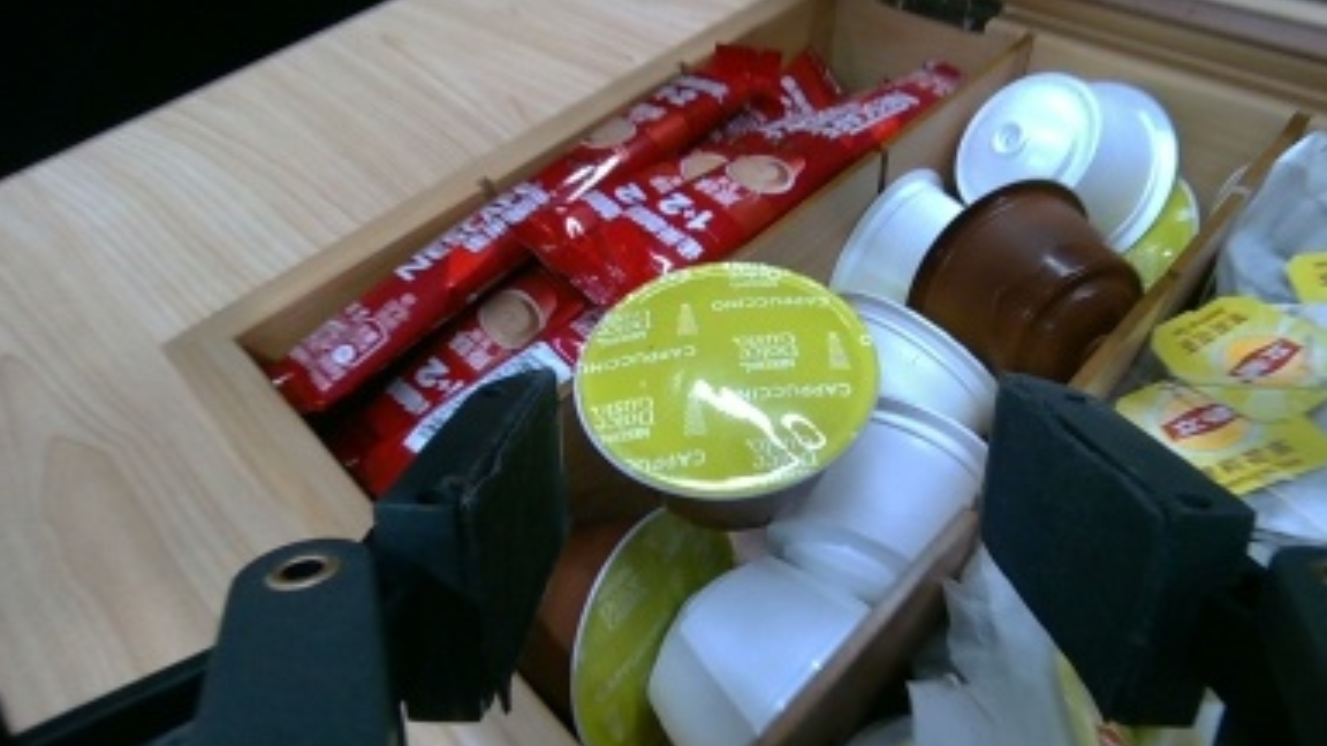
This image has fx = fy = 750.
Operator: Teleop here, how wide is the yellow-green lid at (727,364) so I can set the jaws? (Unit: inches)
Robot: 2.0
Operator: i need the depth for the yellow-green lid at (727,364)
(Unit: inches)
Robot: 5.1
